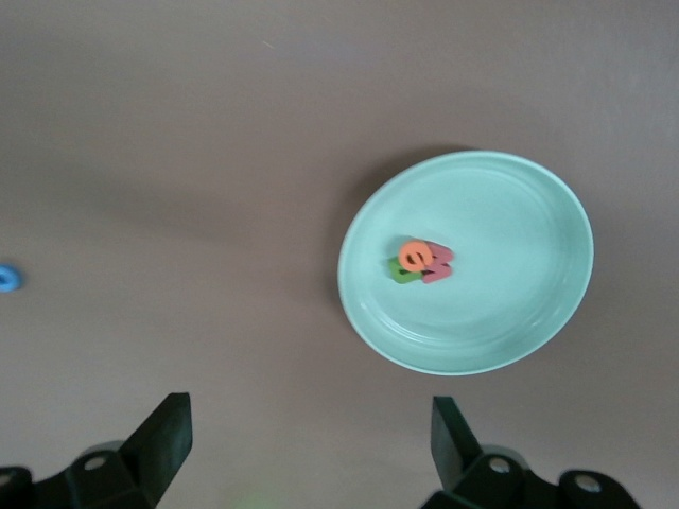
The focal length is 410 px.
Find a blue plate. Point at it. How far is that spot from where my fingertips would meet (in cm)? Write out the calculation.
Where the fingertips would meet: at (315, 405), depth ~ 16.4 cm
Blue plate: at (512, 223), depth ~ 32.4 cm
Forward = object depth - fingertip depth = 32.4 - 16.4 = 16.0 cm
Right of the fingertips ~ 14.6 cm
Down from the fingertips ~ -8.6 cm
Total distance = sqrt(forward**2 + right**2 + down**2) = sqrt(16.0**2 + 14.6**2 + (-8.6)**2) = 23.3 cm
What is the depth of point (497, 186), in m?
0.309
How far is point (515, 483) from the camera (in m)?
0.098
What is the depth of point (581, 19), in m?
0.269
